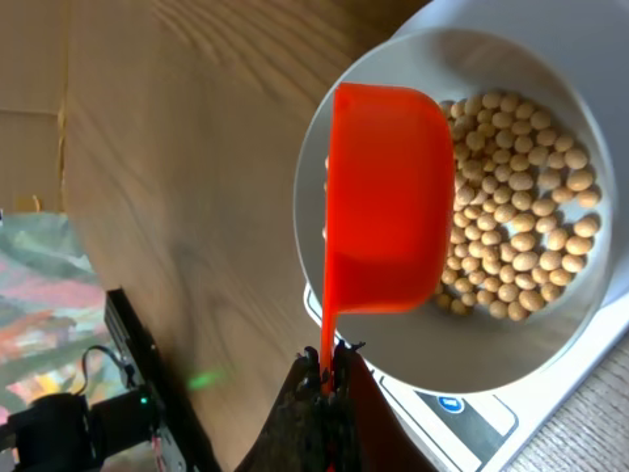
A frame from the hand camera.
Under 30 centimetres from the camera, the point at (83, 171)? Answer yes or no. No
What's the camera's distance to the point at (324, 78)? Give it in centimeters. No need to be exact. 28
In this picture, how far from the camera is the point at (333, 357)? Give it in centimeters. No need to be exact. 9
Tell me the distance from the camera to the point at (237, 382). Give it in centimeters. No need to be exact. 41
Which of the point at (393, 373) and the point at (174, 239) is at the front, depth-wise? point at (393, 373)
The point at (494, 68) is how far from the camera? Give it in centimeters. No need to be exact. 14
